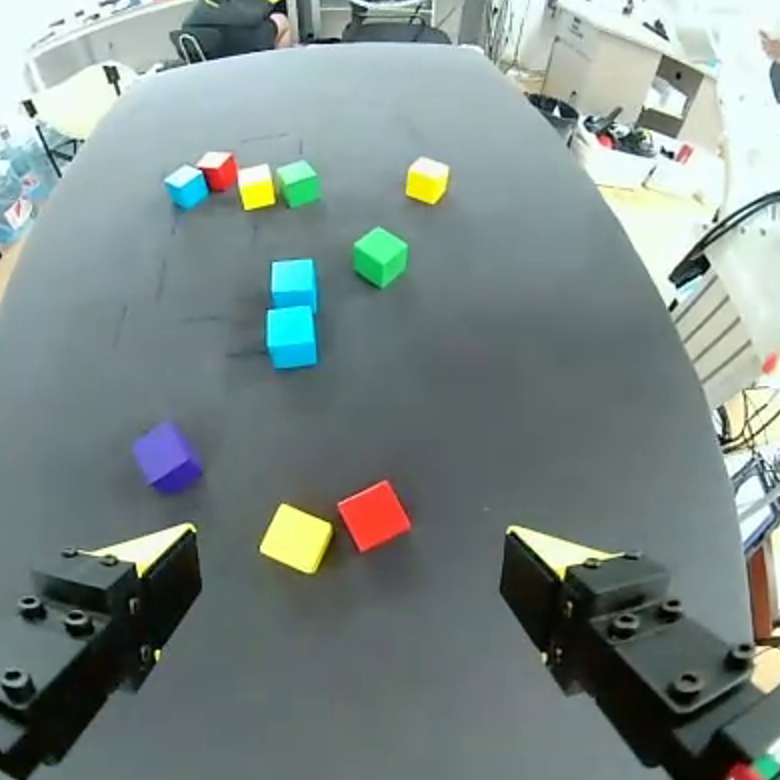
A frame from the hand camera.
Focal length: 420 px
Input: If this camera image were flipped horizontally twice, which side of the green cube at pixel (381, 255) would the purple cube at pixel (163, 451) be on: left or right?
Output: left
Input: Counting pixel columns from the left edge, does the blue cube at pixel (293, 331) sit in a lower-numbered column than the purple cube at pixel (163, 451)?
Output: no
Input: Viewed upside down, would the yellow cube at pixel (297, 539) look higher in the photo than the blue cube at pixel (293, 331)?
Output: yes
